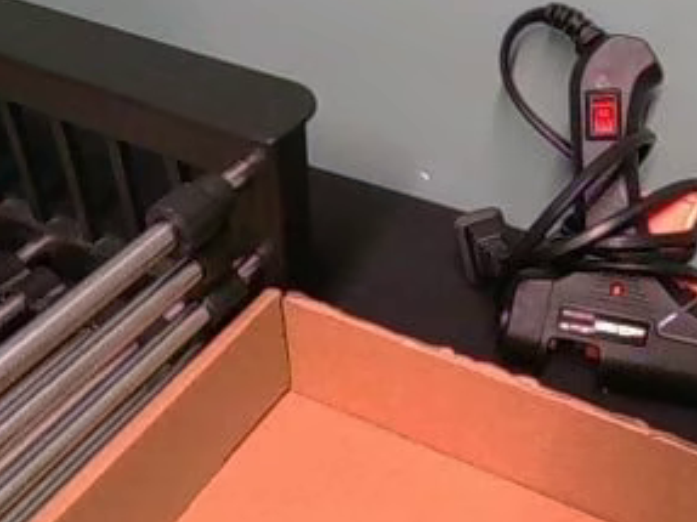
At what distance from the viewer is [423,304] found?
34.2cm

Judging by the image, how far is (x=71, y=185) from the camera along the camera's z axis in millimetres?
324

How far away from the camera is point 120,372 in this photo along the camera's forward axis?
9.86 inches

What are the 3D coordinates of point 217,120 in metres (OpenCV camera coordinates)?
(-0.035, -0.038, 0.272)

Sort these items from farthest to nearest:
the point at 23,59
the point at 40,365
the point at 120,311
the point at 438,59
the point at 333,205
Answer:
the point at 333,205, the point at 438,59, the point at 23,59, the point at 120,311, the point at 40,365

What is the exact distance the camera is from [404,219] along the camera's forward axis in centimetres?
38.4

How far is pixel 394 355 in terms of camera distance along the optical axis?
0.890 ft

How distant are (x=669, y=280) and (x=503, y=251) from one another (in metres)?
0.054

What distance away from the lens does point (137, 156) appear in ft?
1.020

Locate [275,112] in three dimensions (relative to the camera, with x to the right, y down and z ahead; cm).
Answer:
(-1.9, -4.0, 27.2)

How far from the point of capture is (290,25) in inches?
15.09

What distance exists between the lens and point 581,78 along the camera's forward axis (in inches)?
11.69

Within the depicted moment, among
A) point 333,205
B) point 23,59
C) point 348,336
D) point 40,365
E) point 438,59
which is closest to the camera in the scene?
point 40,365

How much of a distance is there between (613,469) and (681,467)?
2.0 centimetres

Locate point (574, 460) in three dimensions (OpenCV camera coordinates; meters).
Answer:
(0.062, 0.055, 0.254)

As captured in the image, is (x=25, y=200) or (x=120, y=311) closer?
(x=120, y=311)

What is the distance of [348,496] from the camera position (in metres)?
0.271

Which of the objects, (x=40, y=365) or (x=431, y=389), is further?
(x=431, y=389)

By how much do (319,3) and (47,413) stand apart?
0.665 feet

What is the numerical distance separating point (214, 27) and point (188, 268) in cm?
17.5

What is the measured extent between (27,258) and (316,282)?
0.099 m

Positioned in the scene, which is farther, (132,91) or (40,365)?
(132,91)

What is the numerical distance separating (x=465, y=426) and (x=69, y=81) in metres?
0.153
